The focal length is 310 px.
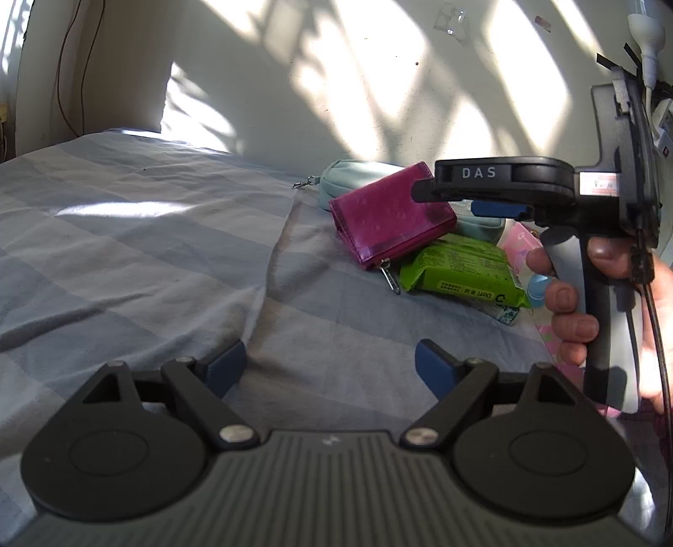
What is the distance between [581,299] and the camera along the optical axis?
5.67 inches

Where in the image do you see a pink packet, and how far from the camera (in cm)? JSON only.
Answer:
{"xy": [520, 244], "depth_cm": 37.7}

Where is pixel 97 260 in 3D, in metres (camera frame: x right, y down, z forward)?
(-0.156, -0.008, 0.170)

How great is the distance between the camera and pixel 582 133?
35.2cm

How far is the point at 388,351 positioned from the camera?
7.65 inches

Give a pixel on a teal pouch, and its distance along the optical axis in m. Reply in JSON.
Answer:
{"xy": [348, 177], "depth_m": 0.349}

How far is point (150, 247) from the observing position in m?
0.201

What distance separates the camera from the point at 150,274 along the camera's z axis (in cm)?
18.0

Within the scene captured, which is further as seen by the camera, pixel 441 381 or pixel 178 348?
pixel 178 348

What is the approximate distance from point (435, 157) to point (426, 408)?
373 mm

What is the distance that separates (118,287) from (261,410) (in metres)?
0.115

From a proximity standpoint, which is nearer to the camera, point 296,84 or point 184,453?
point 184,453

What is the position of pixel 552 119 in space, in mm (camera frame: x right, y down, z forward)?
(351, -238, 354)

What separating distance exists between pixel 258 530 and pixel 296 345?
14.1 cm

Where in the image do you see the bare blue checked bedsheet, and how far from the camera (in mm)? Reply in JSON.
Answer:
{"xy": [147, 235], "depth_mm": 210}

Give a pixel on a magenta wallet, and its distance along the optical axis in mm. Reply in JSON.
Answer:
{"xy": [391, 215], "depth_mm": 264}

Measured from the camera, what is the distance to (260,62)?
37.3cm

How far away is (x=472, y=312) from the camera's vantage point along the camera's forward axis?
266mm

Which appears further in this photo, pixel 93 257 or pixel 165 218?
pixel 165 218

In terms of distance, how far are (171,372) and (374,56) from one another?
439 millimetres

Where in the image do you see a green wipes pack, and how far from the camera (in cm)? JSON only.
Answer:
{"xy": [458, 269], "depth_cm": 25.1}

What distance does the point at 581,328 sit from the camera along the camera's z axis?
0.453 ft
